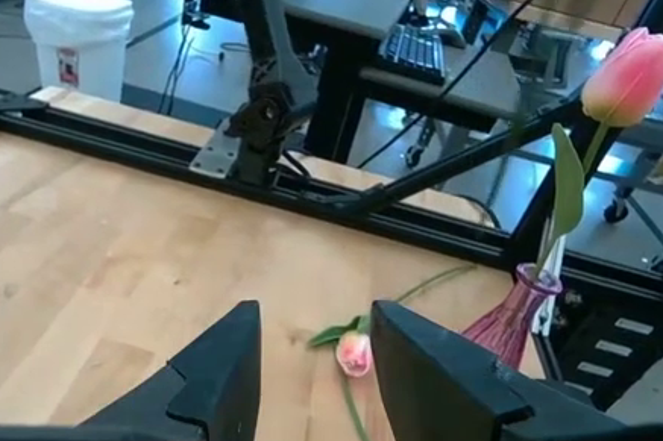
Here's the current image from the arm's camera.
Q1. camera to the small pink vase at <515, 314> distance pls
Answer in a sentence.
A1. The z-distance from the camera to the small pink vase at <515, 314> is 0.393 metres.

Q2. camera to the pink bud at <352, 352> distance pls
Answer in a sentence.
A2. The z-distance from the camera to the pink bud at <352, 352> is 0.474 metres.

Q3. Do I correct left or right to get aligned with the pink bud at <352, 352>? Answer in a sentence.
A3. To reach the pink bud at <352, 352>, the hand has to go right.

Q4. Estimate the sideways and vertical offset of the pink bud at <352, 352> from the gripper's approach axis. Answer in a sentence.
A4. Aligning the claw with the pink bud at <352, 352> in the end effector's frame takes 0.069 metres to the right and 0.204 metres down.

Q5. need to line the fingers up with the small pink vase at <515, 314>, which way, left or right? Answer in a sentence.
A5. From the hand's current position, the small pink vase at <515, 314> is to the right.

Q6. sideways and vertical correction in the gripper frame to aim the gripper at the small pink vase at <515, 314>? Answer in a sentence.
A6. The alignment correction needed for the small pink vase at <515, 314> in the end effector's frame is 0.186 metres to the right and 0.132 metres down.

